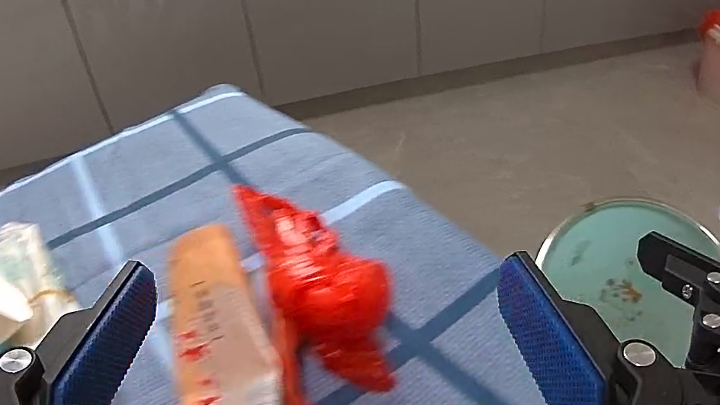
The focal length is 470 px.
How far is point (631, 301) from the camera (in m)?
0.430
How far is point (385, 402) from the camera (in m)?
0.197
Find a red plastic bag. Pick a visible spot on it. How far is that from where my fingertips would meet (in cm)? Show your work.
Where the fingertips would meet: at (321, 257), depth ≈ 13.1 cm
Red plastic bag: at (334, 296), depth ≈ 19.2 cm
Ahead = object depth - fingertip depth = 19.2 - 13.1 = 6.1 cm
Right of the fingertips ≈ 0.5 cm
Down from the fingertips ≈ 3.4 cm
Distance = sqrt(ahead^2 + right^2 + down^2) = sqrt(6.1^2 + 0.5^2 + 3.4^2) = 7.0 cm
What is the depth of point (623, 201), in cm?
37.8
